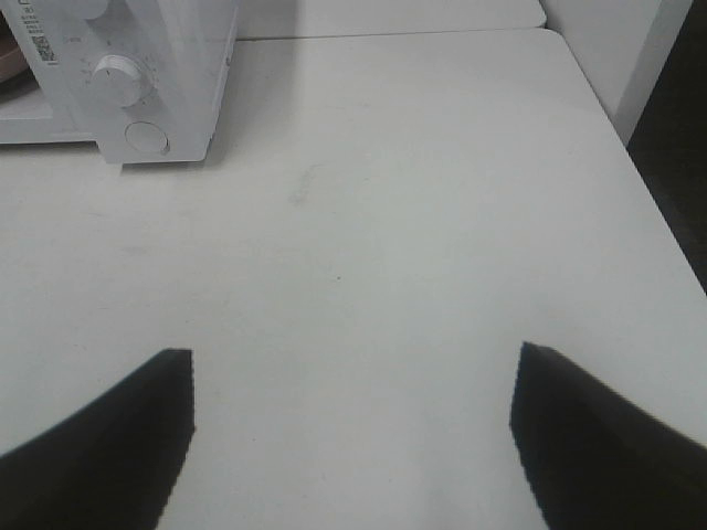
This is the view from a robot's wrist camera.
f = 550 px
Distance from the claw tips to the white microwave at <126, 76> is estimated at 39 centimetres.
